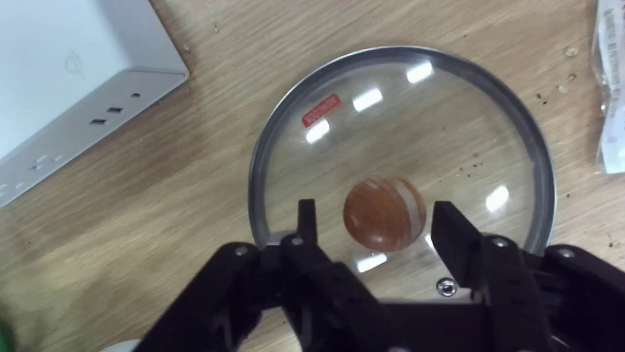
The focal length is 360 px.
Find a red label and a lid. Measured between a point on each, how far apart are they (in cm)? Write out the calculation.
Red label: pixel (330, 101), depth ≈ 21.2 cm
Lid: pixel (400, 132), depth ≈ 20.6 cm
Offset across the image ≈ 4.4 cm
Depth offset = 21.2 - 20.6 = 0.6 cm
Distance = √(offset across the image² + depth offset²) = √(4.4² + 0.6²) = 4.4 cm
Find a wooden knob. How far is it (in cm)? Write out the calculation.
Pixel: (385, 204)
Edge pixels: (384, 177), (384, 251)
Size in pixels = 251 - 177 = 74 px
Real size ≈ 3.6 cm
Depth = focal length × real size / size in pixels = 360 × 3.6 / 74 = 17.5 cm
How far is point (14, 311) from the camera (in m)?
0.272
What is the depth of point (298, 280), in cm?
10.6
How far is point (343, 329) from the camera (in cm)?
7.9
